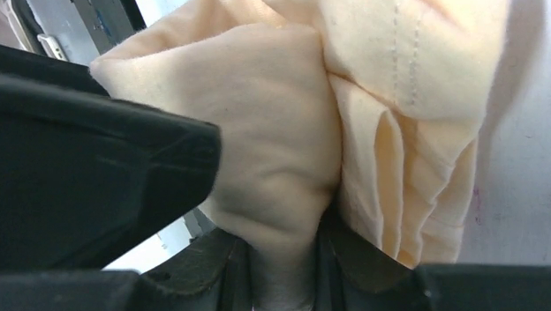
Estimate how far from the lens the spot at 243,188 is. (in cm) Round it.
9 cm.

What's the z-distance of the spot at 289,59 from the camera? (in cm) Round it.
9 cm.

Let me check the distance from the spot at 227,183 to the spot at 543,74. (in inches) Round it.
3 in.

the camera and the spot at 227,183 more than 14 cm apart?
Nope.

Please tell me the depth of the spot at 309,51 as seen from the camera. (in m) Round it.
0.09 m.

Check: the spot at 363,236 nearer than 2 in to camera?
Nope.

